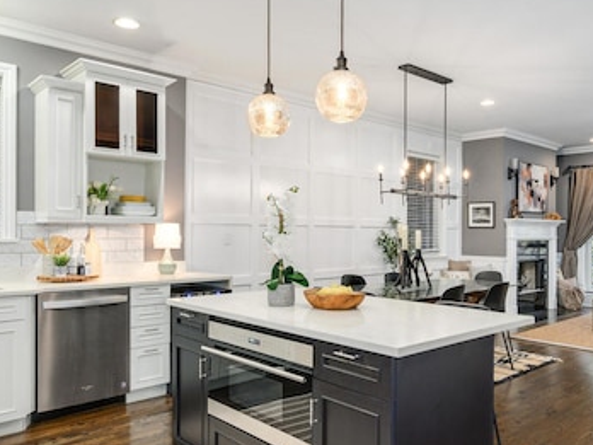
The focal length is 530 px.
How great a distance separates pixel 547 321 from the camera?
7.44m

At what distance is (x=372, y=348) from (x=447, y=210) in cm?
659

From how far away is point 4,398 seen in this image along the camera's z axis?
336 cm

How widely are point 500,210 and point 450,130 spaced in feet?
4.60

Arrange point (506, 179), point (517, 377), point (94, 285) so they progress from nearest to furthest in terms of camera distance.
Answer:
point (94, 285) < point (517, 377) < point (506, 179)

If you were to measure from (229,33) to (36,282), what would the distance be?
7.64 feet

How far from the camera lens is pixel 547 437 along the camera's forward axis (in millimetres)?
3286

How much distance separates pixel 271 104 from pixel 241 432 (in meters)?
1.70

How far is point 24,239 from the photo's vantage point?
160 inches

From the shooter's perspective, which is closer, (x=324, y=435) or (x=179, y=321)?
(x=324, y=435)

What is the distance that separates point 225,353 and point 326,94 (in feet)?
4.40

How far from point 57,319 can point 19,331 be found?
23 cm

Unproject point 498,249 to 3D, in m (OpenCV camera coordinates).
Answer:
(3.04, 0.42, 7.88)

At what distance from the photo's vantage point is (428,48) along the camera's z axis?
4.45 meters

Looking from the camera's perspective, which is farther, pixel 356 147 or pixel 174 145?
pixel 356 147

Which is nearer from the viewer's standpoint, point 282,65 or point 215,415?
point 215,415

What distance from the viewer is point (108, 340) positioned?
3837 millimetres

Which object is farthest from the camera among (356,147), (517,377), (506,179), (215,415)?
(506,179)

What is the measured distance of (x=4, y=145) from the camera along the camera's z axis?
4.02 metres

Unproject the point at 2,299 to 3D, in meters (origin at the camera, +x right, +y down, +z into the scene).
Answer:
(-1.83, 0.49, 3.39)

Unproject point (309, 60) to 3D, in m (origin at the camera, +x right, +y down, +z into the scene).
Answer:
(0.12, -1.43, 4.82)

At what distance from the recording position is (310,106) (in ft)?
19.9

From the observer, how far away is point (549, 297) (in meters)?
8.40
